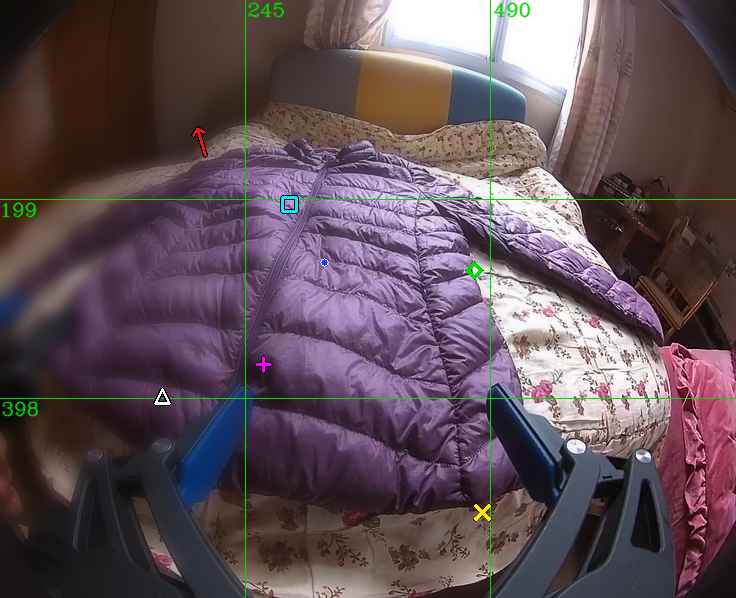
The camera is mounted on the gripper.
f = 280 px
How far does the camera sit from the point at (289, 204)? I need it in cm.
35.2 centimeters
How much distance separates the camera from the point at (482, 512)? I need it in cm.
17.9 centimeters
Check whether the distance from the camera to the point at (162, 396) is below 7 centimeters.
No
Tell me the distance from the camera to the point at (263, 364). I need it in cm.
17.6 centimeters
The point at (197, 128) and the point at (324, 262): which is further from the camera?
The point at (197, 128)
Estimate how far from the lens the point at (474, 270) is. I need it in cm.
33.9 centimeters
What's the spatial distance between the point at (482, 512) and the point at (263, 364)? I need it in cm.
21.4 centimeters
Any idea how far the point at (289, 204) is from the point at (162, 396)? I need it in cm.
28.7 centimeters
